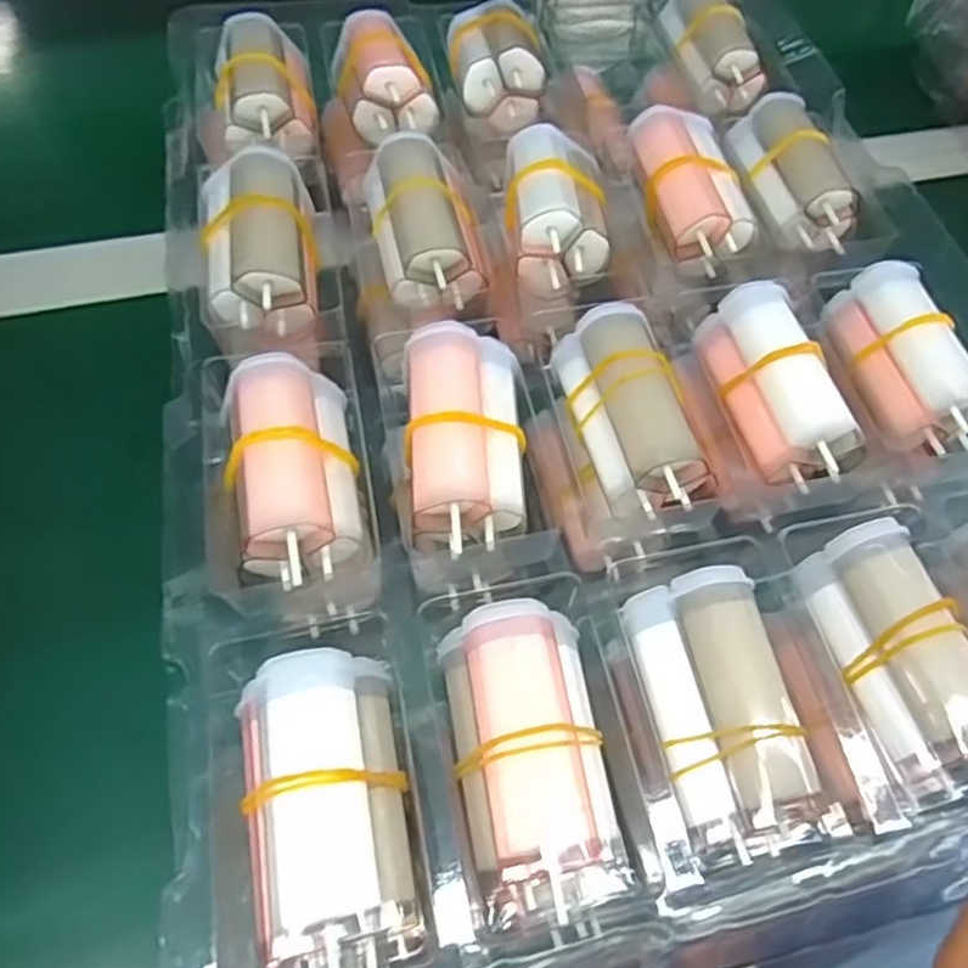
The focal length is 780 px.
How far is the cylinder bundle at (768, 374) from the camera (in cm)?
25.7
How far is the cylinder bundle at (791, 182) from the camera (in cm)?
31.4
